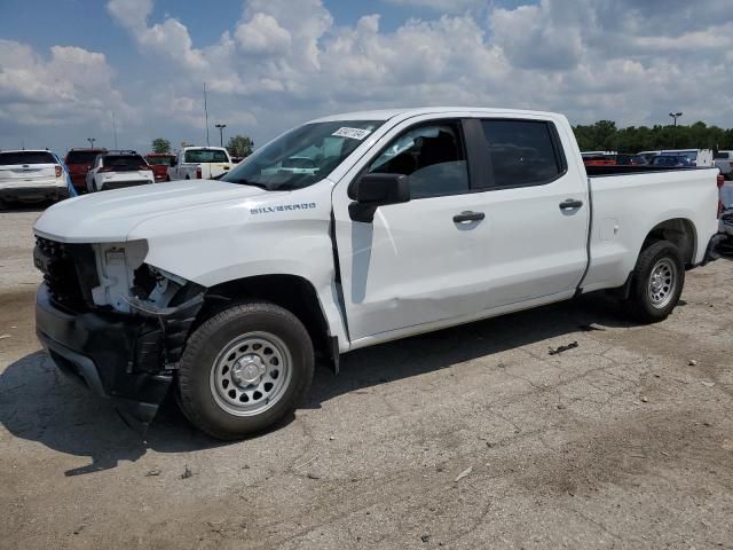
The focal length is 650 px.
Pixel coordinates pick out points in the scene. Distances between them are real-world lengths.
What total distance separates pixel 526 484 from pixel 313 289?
5.42 ft

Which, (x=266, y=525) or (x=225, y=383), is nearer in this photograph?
(x=266, y=525)

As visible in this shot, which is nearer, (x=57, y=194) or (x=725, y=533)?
(x=725, y=533)

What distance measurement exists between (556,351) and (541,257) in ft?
2.94

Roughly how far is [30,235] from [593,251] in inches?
434

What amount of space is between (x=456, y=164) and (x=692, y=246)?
3.09 metres

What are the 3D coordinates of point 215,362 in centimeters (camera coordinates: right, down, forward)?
(-85, 50, 366)

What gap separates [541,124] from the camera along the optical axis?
17.4 ft

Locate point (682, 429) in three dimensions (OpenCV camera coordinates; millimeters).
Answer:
(1958, 956, 4020)

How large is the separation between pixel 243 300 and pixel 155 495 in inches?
45.7

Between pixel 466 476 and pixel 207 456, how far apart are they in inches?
57.9

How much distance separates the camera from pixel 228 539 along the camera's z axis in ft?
9.73

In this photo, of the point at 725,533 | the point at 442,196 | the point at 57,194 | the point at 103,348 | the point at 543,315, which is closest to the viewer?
the point at 725,533

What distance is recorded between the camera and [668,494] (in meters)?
3.28

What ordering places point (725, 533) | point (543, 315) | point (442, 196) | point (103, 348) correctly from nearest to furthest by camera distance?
point (725, 533) → point (103, 348) → point (442, 196) → point (543, 315)

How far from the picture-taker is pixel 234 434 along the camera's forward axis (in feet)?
12.5

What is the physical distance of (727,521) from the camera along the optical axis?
3037 millimetres

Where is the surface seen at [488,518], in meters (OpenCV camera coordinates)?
(0.58, 1.16, 3.08)

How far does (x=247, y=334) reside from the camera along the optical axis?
3.74m

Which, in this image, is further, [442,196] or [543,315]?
[543,315]

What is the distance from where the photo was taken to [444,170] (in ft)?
15.0

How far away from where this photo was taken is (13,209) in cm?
1884

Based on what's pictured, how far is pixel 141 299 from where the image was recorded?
3594mm
